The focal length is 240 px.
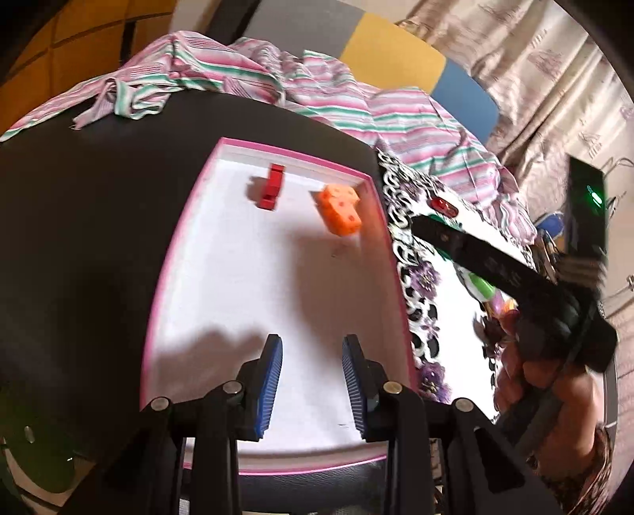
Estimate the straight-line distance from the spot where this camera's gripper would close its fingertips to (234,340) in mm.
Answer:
67

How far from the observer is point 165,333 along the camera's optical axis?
14.6 cm

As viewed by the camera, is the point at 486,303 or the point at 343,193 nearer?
the point at 343,193

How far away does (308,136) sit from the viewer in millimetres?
356

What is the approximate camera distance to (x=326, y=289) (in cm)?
21.6

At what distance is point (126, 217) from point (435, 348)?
344 mm

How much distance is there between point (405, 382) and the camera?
17.4 centimetres

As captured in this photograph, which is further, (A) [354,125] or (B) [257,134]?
(A) [354,125]

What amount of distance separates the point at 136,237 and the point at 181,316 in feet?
0.295

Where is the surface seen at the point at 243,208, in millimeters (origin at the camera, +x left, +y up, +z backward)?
(67, 68, -227)

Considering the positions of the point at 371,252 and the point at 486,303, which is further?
the point at 486,303

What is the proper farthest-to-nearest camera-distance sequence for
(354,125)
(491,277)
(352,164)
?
(354,125)
(352,164)
(491,277)

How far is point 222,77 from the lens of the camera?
0.334 meters

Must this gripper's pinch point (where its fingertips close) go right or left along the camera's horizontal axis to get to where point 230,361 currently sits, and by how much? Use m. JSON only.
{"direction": "left", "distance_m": 0.057}

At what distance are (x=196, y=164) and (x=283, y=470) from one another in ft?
0.993

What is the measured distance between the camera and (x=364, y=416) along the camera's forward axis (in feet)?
0.228

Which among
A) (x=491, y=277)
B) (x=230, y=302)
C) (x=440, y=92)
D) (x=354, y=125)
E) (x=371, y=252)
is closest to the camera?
(x=491, y=277)

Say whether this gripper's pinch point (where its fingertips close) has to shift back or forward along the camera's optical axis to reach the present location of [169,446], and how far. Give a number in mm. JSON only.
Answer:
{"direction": "back", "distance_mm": 83}

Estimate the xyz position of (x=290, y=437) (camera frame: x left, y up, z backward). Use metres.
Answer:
(0.015, -0.114, -0.146)

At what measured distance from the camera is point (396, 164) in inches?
16.62

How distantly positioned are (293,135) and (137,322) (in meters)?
0.341

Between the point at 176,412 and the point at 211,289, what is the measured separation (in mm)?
126

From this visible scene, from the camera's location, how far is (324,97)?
0.500m

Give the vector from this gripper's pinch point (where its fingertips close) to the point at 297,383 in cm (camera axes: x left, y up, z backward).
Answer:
(1.0, -4.4, -3.8)

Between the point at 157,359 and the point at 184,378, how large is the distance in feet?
0.076

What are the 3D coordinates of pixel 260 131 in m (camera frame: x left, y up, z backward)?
(0.078, 0.221, -0.317)

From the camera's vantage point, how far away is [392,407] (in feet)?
0.227
